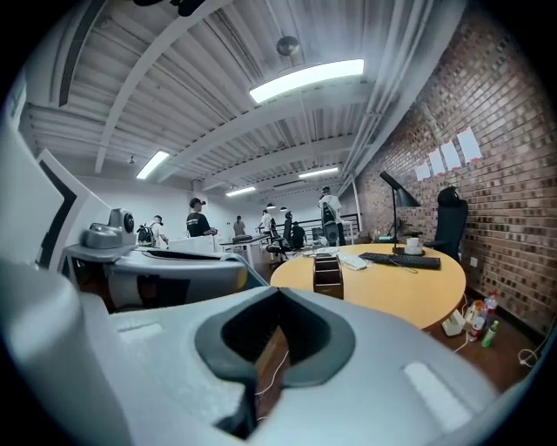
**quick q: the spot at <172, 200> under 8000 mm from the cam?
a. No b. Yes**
b.

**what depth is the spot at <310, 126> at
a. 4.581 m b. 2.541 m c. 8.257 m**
b.

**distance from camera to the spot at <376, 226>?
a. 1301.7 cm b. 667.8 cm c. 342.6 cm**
c.

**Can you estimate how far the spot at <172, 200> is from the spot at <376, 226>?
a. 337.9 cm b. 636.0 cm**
b.

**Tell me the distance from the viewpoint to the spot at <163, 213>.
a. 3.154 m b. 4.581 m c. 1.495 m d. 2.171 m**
a.

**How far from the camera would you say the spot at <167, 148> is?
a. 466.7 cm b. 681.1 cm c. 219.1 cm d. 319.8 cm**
c.

